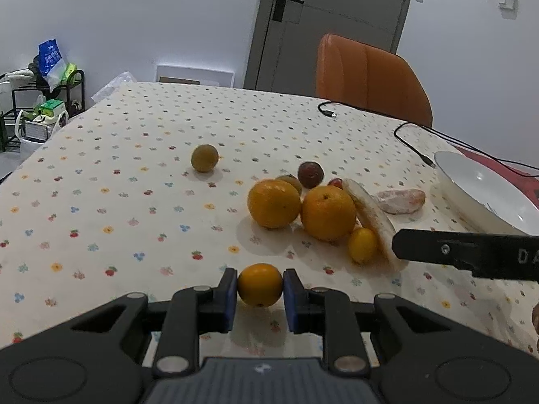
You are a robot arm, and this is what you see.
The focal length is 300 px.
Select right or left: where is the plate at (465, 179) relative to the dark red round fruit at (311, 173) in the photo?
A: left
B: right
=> B: right
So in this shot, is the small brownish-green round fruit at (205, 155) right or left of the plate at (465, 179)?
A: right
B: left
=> B: left
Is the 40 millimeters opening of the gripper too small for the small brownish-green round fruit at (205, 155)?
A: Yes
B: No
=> B: No
